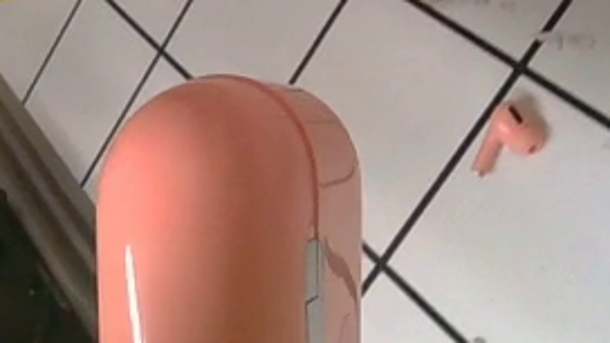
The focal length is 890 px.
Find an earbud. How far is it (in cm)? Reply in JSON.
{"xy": [505, 133], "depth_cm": 34.2}
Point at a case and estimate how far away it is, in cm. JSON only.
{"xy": [223, 321], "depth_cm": 8.2}
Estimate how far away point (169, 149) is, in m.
0.085
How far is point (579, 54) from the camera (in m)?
0.338
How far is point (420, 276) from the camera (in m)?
0.366
